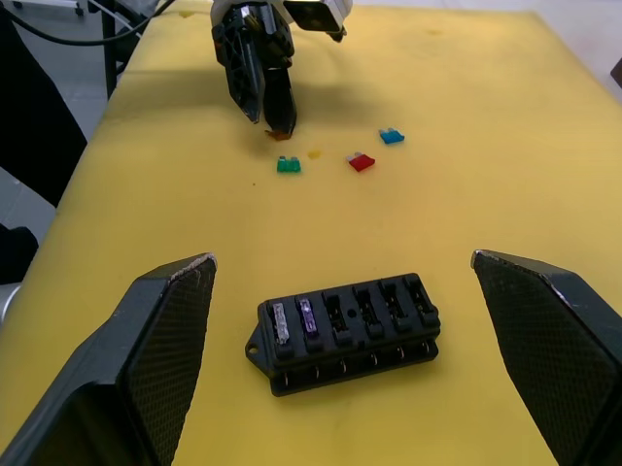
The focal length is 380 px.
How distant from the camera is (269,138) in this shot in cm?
33.3

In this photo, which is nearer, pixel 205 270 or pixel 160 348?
pixel 160 348

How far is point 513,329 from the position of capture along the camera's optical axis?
85 millimetres

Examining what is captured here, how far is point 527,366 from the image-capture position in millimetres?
80

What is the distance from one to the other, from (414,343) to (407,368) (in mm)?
24

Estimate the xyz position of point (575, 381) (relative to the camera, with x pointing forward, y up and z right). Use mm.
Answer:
(65, -26, 46)

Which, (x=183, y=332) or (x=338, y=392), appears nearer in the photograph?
(x=183, y=332)

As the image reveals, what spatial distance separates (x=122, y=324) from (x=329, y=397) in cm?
16.9

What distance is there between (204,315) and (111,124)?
312mm

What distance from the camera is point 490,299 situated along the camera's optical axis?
0.317ft

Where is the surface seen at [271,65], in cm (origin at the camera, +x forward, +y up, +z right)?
(32.9, 14.6, -3.4)

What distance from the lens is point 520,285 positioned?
0.266 ft

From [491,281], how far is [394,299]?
123 millimetres

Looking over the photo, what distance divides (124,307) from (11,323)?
0.222 m

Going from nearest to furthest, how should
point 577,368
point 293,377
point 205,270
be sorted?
point 577,368, point 205,270, point 293,377

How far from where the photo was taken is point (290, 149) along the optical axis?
0.327m

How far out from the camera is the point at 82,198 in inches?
11.36

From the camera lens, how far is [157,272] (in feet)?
0.261

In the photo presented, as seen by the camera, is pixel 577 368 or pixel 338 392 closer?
pixel 577 368

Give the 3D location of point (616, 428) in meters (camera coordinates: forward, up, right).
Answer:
(0.058, -0.030, 0.047)

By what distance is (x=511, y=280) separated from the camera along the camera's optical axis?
85 mm

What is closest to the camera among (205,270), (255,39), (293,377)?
(205,270)

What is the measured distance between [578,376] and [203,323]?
78 mm
